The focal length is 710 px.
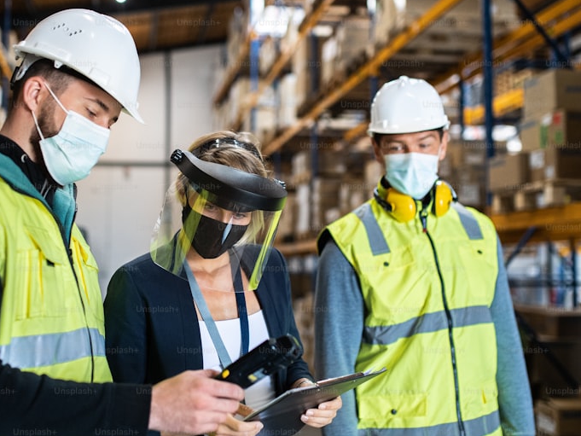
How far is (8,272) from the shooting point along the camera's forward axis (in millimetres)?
1387

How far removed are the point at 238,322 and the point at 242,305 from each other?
0.19ft

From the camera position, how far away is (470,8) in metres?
6.66

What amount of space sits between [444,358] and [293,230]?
9.06m

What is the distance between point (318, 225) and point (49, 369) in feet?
27.7

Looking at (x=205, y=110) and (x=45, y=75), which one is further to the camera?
(x=205, y=110)

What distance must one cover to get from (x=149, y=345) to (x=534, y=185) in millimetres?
3805

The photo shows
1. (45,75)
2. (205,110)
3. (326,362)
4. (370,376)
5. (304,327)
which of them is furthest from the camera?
(205,110)

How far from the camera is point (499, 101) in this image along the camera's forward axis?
1132 centimetres

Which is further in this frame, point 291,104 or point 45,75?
point 291,104

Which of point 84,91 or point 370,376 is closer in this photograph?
point 84,91

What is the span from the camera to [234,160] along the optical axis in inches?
85.9

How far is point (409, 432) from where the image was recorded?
2354mm

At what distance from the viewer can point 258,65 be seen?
50.5ft

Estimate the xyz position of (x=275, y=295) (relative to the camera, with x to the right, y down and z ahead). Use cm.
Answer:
(-5, 25, 230)

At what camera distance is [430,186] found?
2.70 meters

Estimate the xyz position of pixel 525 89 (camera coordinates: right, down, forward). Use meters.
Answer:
(1.78, -0.98, 5.49)

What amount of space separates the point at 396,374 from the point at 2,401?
144 centimetres

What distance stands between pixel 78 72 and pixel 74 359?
65 centimetres

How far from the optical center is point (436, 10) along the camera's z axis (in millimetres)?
6347

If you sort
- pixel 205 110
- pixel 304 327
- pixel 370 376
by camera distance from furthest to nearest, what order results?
pixel 205 110, pixel 304 327, pixel 370 376

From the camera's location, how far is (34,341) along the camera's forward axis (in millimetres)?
1439

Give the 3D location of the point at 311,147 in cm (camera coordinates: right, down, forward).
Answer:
(31, -104, 1046)
